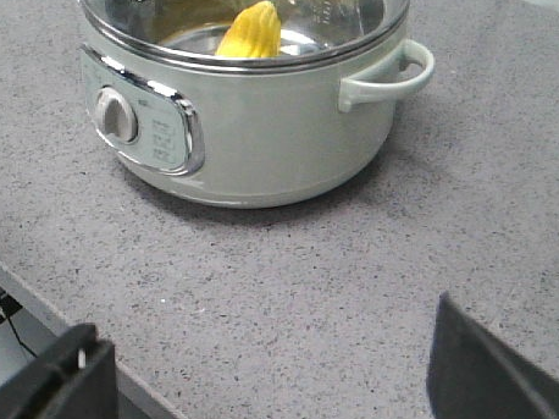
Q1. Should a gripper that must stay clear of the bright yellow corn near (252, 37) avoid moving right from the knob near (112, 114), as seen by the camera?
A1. yes

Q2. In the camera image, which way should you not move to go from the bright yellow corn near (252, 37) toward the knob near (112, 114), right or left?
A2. right

